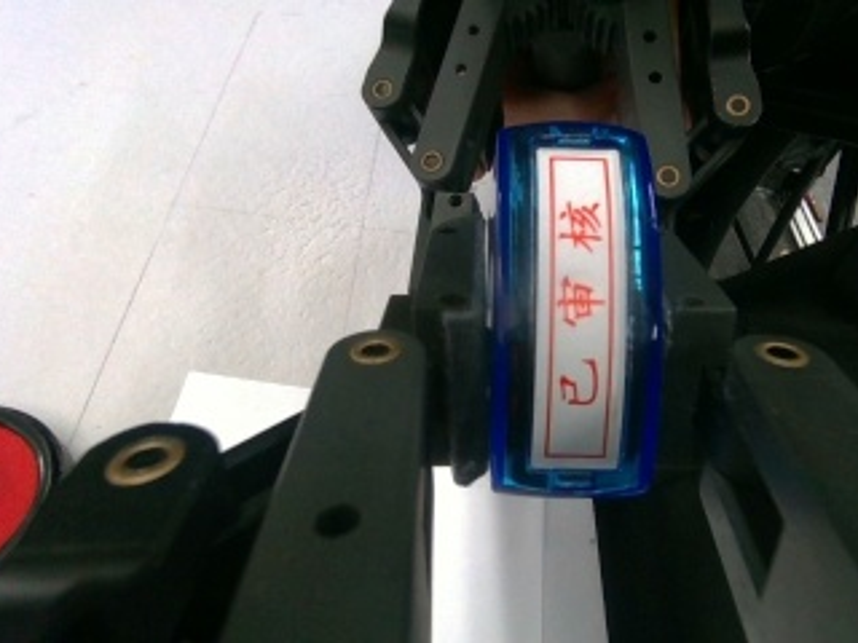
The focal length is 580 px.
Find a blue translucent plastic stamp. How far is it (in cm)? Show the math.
Position in the image: (575, 237)
Edges: (577, 124), (577, 494)
Apparent size = 494 − 124 = 370 px
Real size ≈ 5.8 cm
Depth = focal length × real size ÷ apparent size = 580 × 5.8 ÷ 370 = 9.1 cm
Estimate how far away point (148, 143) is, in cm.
30.4
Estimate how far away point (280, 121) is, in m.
0.333
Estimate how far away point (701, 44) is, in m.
0.139
